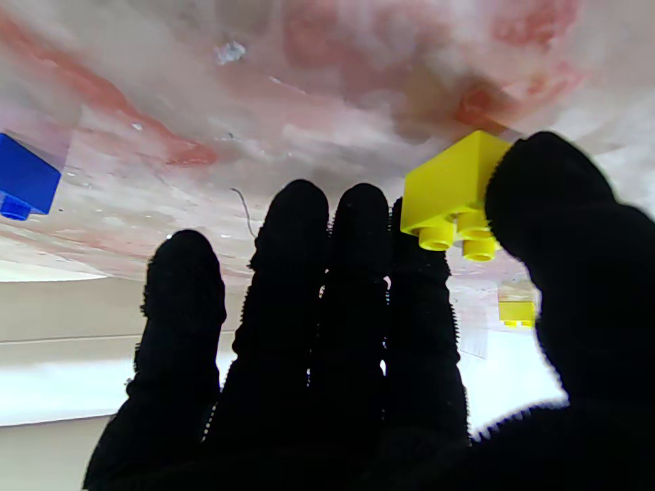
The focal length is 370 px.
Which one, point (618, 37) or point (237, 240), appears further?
point (237, 240)

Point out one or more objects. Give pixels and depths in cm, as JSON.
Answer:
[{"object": "yellow brick", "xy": [448, 188], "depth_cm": 9.7}]

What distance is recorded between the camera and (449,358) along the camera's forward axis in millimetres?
107

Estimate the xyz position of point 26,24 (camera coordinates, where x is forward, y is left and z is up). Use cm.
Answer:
(8.5, 6.9, 5.1)

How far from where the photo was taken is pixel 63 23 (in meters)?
0.08

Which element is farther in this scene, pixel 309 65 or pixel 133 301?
pixel 133 301

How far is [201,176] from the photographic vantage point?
154mm

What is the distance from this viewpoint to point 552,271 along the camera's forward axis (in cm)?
6.2

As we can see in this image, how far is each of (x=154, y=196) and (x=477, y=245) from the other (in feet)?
0.48

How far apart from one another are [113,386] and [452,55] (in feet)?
1.47

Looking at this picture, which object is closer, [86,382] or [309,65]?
[309,65]

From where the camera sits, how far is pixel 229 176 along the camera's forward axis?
152 millimetres

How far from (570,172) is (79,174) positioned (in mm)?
181

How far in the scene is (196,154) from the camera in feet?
0.45

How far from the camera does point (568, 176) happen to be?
67 mm

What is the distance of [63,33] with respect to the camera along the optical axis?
0.09 metres

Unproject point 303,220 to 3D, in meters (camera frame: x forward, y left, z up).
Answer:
(0.104, 0.007, 0.007)

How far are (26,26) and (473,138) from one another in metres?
0.11
